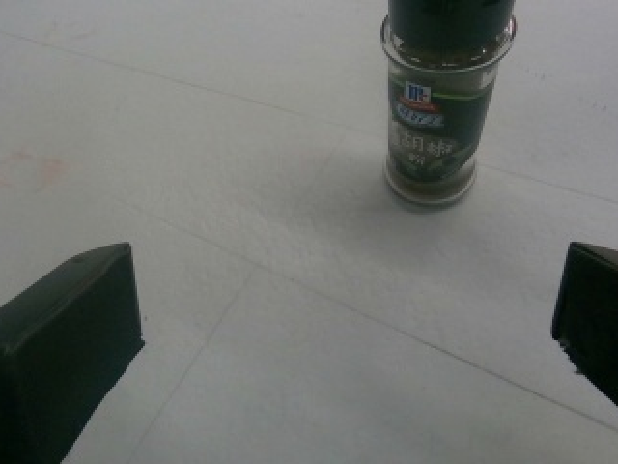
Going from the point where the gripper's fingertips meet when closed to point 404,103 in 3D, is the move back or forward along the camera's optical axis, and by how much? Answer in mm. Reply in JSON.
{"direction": "forward", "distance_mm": 40}

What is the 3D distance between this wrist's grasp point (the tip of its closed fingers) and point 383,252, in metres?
0.08

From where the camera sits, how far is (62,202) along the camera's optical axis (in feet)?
0.78

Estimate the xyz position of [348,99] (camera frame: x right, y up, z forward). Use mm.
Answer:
(23, 77, 243)

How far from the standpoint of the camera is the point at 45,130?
0.28 metres

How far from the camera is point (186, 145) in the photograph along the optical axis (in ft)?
0.80

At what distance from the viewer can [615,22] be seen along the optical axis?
24.1cm

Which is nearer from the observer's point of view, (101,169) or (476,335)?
(476,335)

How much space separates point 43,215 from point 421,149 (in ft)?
0.68

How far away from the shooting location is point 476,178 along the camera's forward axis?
20.0 cm

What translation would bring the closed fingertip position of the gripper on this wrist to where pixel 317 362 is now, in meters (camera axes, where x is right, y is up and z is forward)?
(-0.005, -0.046, 0.056)

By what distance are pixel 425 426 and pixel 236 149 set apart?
0.17 metres

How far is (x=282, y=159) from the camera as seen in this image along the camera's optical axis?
22.7cm

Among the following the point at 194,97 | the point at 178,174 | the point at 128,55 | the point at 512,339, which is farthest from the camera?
the point at 128,55

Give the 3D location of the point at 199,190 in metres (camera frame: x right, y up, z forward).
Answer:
(-0.058, 0.022, 0.225)

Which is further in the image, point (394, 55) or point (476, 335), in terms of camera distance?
point (476, 335)

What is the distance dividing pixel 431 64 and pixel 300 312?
10.8 cm

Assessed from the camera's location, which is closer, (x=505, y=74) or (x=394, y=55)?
(x=394, y=55)

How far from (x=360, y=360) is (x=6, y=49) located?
1.238 feet

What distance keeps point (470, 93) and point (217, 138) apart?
14.9cm

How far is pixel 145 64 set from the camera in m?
0.29

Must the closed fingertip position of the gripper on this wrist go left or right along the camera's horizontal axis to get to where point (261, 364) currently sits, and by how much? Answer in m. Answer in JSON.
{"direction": "left", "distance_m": 0.027}

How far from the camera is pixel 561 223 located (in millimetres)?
182

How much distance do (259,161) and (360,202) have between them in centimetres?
6.2

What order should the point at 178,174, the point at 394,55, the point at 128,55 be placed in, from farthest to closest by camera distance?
the point at 128,55 > the point at 178,174 > the point at 394,55

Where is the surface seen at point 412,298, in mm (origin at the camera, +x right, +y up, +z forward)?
(43, -28, 176)

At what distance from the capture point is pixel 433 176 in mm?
176
